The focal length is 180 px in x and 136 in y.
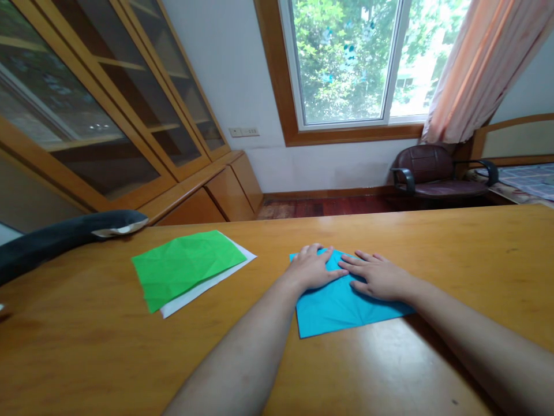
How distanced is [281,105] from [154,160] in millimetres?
1047

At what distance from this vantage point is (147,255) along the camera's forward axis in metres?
0.551

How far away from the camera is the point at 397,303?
0.952 feet

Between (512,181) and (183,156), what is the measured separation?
9.154 feet

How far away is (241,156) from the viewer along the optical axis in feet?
5.429

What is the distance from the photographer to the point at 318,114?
15.063 ft

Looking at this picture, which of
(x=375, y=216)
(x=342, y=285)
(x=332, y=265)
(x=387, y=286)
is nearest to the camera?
(x=387, y=286)

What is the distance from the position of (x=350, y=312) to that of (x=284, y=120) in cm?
165.2

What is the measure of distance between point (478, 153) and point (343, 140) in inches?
45.04

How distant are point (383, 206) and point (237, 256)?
1515 mm

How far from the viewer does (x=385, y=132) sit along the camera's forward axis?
1.363m

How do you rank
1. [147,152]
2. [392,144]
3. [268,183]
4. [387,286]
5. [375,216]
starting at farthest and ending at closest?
[268,183]
[392,144]
[147,152]
[375,216]
[387,286]

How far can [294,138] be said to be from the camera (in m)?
1.558

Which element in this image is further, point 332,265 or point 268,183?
point 268,183

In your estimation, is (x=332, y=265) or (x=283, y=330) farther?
(x=332, y=265)

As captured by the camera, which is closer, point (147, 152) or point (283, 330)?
point (283, 330)

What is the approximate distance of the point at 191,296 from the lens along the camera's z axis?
0.417 meters

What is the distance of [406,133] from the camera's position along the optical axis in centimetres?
133.0

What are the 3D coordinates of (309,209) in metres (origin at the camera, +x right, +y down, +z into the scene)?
(0.340, 0.019, 1.809)

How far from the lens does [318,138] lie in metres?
1.536

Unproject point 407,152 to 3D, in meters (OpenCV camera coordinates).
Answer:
(1.129, -0.652, 1.376)

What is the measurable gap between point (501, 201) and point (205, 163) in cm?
215.3

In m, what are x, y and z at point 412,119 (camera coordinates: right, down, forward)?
(1.129, -0.998, 1.311)
